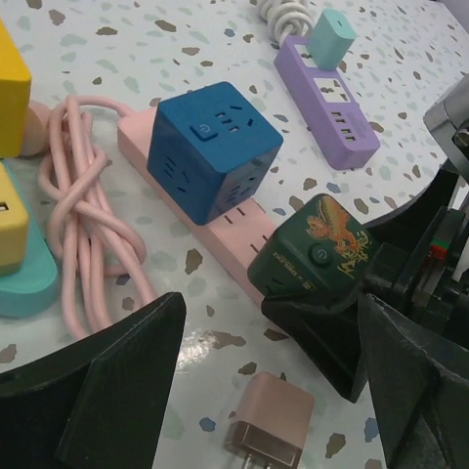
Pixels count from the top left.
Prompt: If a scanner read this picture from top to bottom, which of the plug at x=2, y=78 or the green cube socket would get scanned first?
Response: The plug.

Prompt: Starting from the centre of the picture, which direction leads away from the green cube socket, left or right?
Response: Left.

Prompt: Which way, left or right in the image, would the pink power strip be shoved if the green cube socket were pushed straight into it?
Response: Left.

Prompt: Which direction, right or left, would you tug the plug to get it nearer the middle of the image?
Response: Right.

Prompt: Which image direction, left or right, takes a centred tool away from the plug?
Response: Right.

